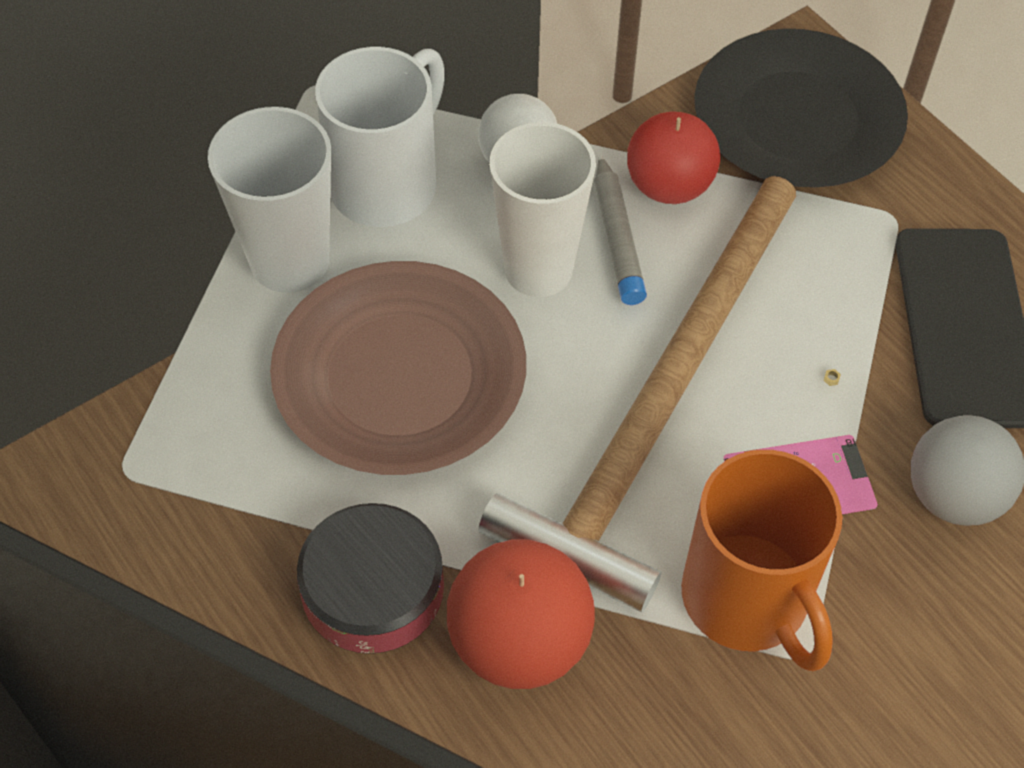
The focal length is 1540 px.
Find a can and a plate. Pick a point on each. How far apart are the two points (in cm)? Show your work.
Can: pixel (370, 578), depth ≈ 89.2 cm
Plate: pixel (398, 367), depth ≈ 100.7 cm
Gap across the image ≈ 12.3 cm
Depth gap = 100.7 - 89.2 = 11.5 cm
Straight-line distance = √(gap across the image² + depth gap²) = √(12.3² + 11.5²) = 16.8 cm
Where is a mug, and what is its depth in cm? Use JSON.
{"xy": [766, 532], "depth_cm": 93.4}
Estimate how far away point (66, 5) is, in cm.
121.7
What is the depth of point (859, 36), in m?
2.230
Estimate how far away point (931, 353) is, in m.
1.011
